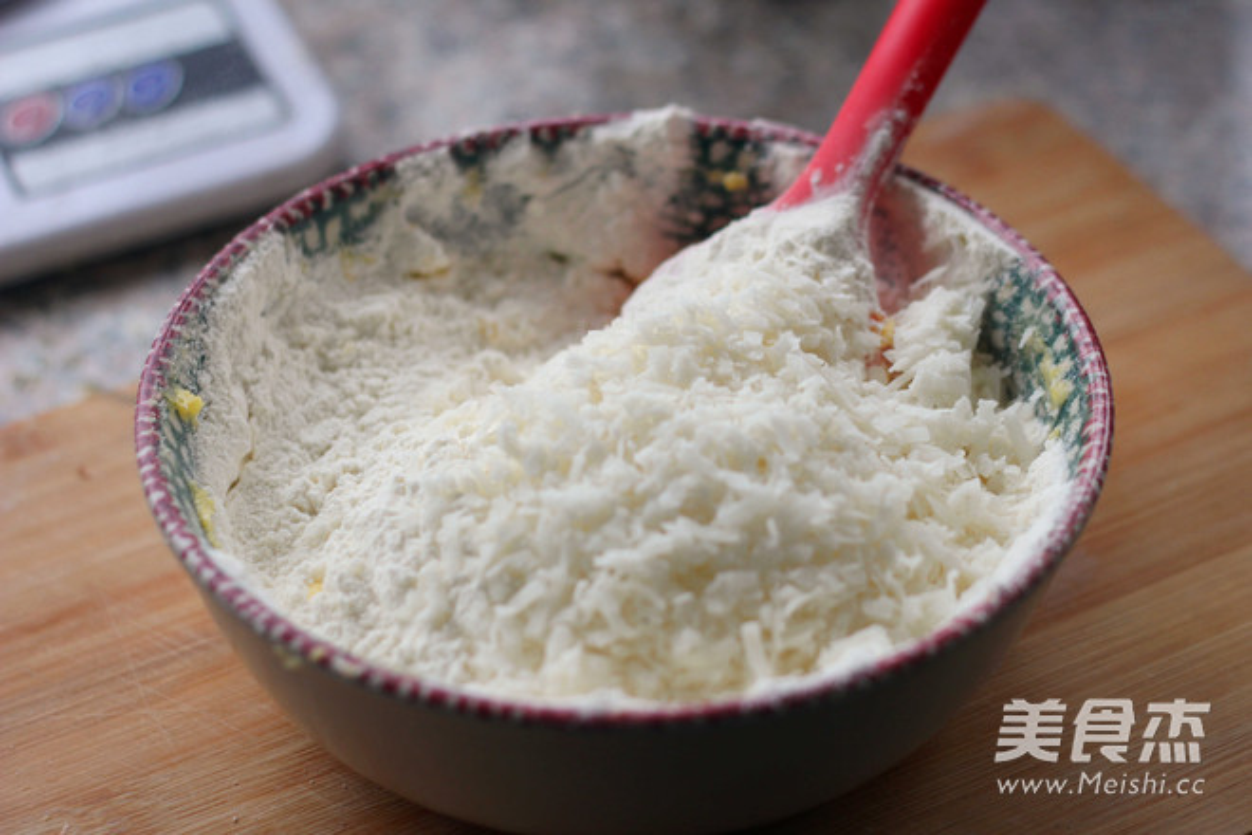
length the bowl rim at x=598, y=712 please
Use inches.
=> Roughly 6.3 inches.
